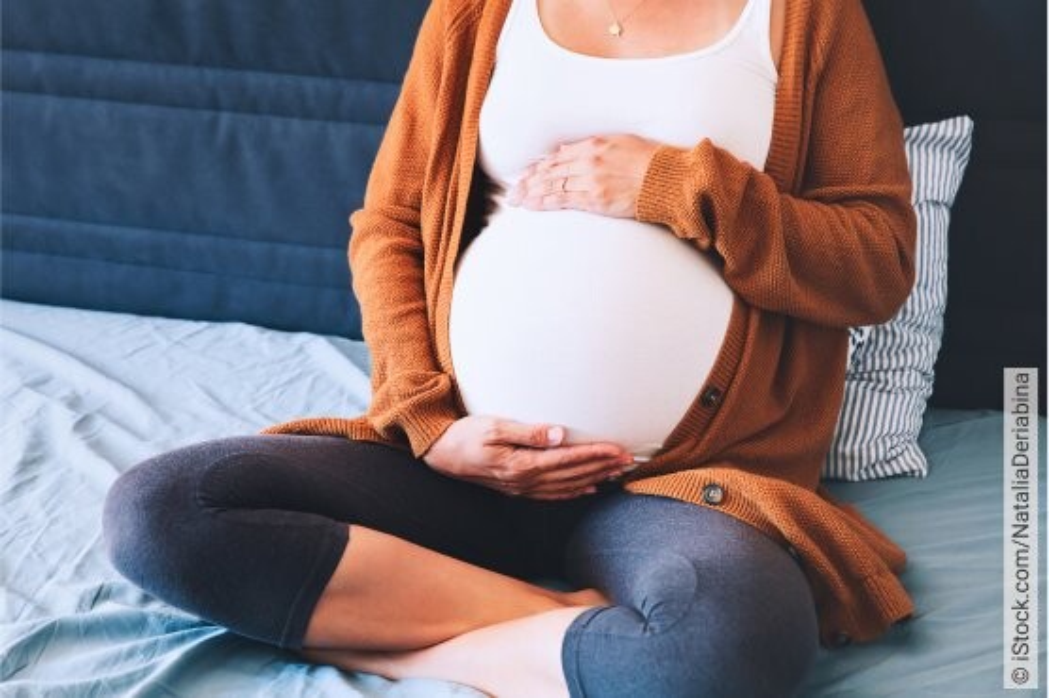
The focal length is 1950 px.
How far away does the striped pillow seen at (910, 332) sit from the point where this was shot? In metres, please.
2.251 m
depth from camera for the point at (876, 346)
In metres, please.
2.246 m
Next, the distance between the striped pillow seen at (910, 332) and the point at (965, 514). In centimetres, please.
24.7 cm
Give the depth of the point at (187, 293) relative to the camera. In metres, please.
2.639 m
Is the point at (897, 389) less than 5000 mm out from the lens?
yes
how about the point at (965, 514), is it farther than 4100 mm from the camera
no
